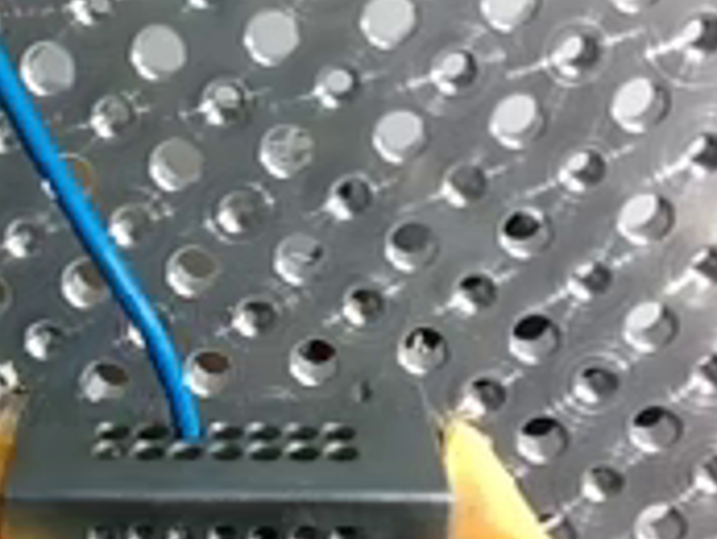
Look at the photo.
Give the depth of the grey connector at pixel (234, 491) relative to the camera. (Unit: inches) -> Depth: 4.5 in.
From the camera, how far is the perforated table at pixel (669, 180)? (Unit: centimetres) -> About 22.5 cm from the camera.
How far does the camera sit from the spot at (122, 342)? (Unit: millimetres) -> Roughly 231 mm from the viewpoint.
